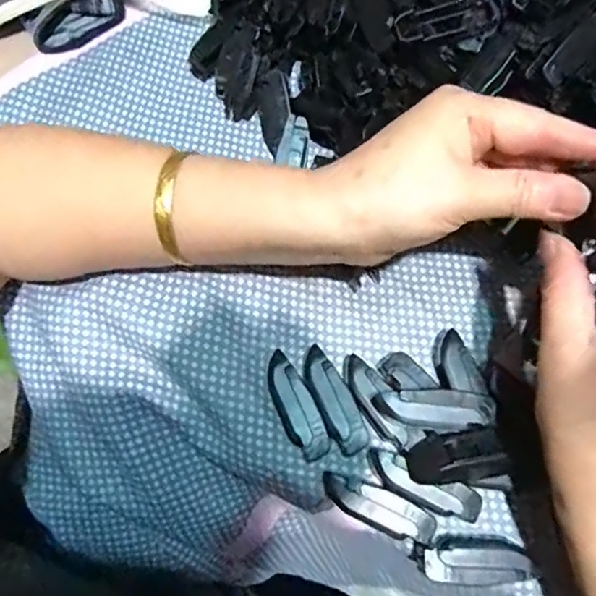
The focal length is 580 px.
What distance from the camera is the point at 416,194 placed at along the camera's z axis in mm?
221

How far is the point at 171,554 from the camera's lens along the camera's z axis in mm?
378

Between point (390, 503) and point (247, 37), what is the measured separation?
270 millimetres

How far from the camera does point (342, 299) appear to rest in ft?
1.057

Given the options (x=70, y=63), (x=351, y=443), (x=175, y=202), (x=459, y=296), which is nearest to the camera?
(x=175, y=202)

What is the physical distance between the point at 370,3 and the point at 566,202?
0.557 feet

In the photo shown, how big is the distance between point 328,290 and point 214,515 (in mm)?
159

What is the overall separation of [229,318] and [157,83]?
0.165m

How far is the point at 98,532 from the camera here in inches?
14.67

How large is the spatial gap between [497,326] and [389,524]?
0.120m

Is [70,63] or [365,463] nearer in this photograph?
[365,463]

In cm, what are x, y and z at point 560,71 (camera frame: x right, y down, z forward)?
(12.9, -11.1, 27.9)

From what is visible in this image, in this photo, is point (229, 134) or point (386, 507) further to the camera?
point (229, 134)

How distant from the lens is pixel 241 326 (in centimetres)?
31.4

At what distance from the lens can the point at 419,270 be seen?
328 mm

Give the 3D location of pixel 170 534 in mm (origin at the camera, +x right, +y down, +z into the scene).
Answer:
(-80, 148, 375)

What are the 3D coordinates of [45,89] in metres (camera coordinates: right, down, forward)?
(-0.158, -0.131, 0.358)

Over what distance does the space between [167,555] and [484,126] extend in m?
0.317

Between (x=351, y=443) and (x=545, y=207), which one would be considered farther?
(x=351, y=443)

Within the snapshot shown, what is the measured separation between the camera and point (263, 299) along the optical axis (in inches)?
12.62

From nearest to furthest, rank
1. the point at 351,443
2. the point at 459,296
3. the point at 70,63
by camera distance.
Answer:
the point at 351,443
the point at 459,296
the point at 70,63

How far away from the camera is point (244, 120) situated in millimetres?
351

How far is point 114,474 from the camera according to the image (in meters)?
0.371
